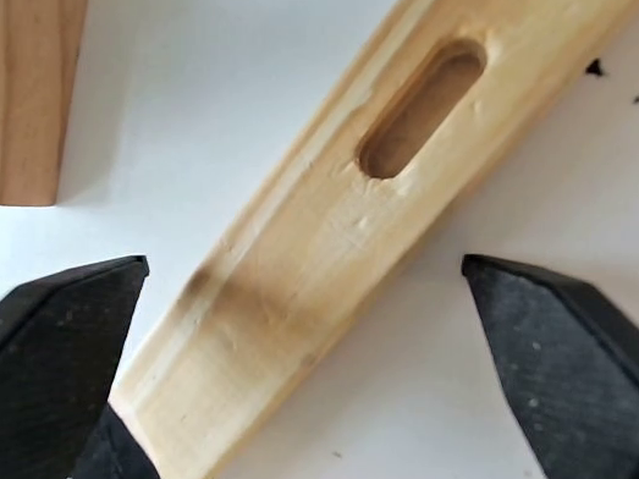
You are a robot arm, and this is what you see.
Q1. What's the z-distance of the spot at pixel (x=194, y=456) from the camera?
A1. 4.1 inches

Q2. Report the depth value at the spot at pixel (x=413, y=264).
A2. 3.8 inches

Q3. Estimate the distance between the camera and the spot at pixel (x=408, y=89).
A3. 3.3 inches

